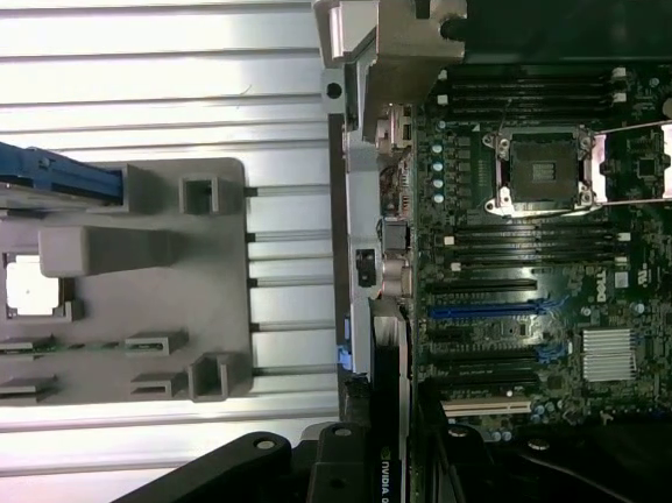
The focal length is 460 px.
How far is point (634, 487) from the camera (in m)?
0.08
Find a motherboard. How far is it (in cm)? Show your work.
Pixel: (554, 178)
Endpoints: (555, 68), (555, 424)
Span in pixels = 424 - 68 = 356 px
Real span ≈ 30.8 cm
Depth = focal length · real span / span in pixels = 460 · 30.8 / 356 = 39.8 cm
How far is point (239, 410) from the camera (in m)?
0.41
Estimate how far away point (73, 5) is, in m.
0.40
